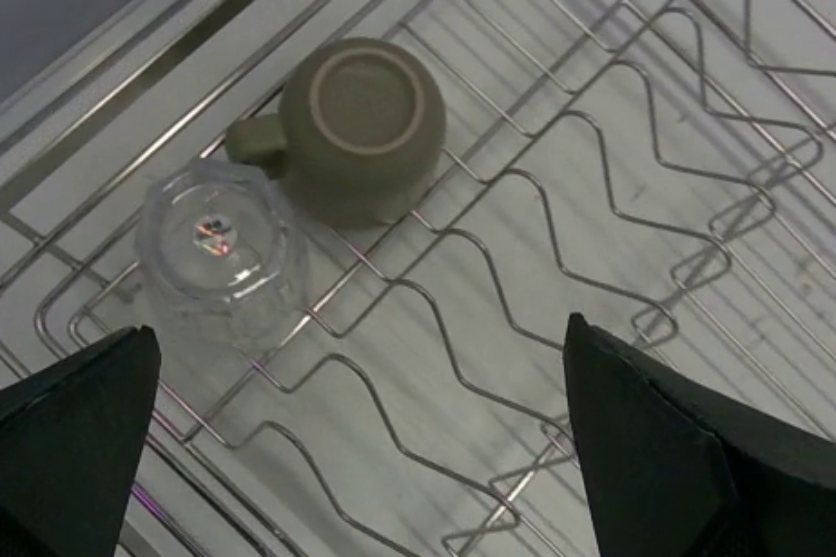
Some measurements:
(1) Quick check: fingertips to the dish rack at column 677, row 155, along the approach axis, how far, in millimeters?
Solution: Roughly 191 mm.
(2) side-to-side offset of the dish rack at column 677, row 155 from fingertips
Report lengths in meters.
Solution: Estimate: 0.151 m to the right.
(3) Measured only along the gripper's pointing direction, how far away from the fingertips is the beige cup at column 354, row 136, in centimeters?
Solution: Around 11.5 cm to go.
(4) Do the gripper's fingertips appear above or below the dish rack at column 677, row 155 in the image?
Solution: In the image, the gripper's fingertips are below the dish rack at column 677, row 155.
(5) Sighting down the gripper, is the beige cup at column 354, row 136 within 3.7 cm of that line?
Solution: yes
